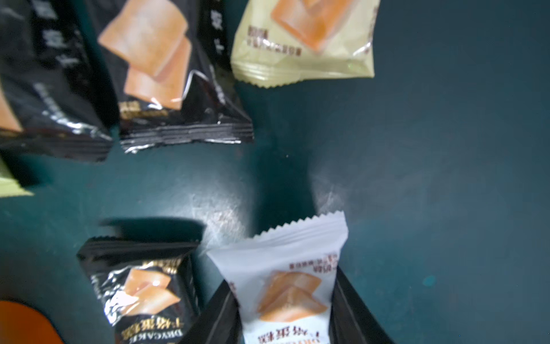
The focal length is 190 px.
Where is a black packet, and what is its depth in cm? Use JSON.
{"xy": [140, 29], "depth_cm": 6.0}
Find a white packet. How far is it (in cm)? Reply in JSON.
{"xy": [278, 269], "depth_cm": 6.7}
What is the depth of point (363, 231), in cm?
11.7
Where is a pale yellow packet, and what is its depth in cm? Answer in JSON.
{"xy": [298, 39], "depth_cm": 6.7}
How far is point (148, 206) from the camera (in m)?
0.102
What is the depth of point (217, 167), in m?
0.097
